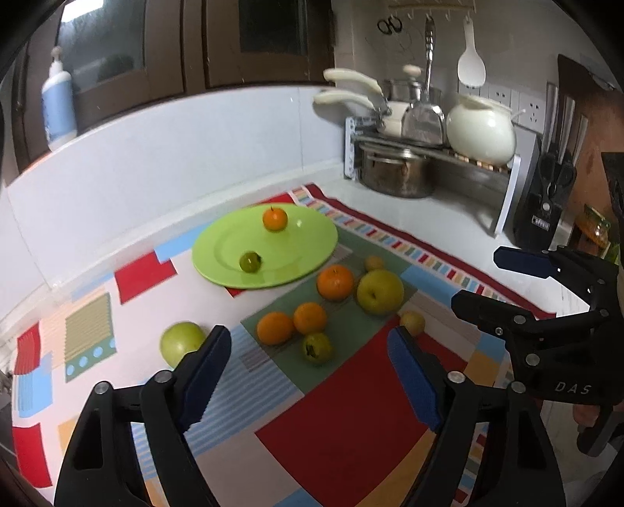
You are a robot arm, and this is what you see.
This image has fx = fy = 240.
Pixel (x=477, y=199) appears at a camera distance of 52.1 cm.
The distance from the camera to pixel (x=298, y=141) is 47.7 cm.
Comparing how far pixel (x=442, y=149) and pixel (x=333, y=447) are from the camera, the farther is pixel (x=442, y=149).
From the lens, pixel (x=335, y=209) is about 45.9 cm away.
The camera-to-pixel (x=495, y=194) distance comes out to 47.3 cm.
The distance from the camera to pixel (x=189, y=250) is 36.5 cm.
